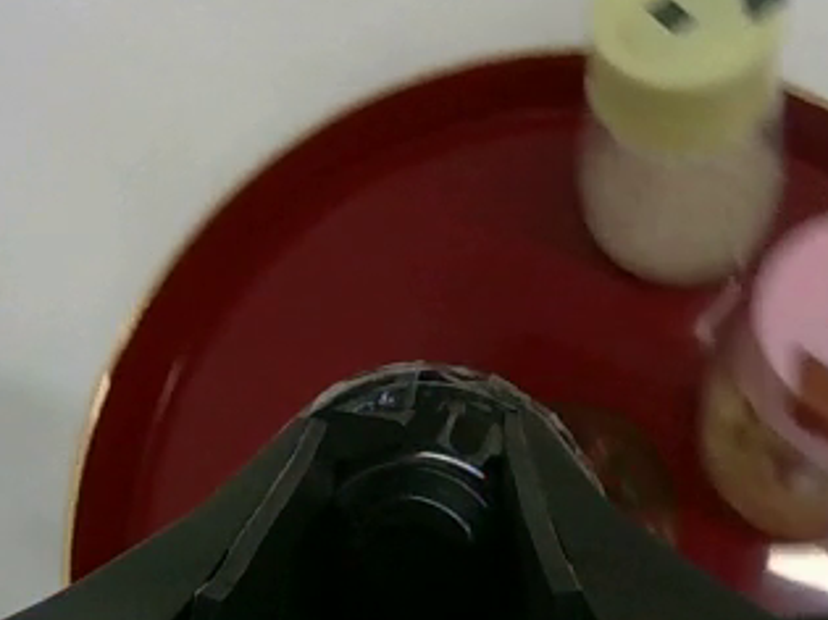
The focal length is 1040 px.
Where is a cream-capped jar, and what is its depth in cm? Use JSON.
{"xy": [684, 158], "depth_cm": 26.4}
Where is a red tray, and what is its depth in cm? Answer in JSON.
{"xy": [414, 232], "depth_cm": 35.9}
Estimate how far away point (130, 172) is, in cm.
39.4
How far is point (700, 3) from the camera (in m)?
0.243
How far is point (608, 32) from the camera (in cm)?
24.5
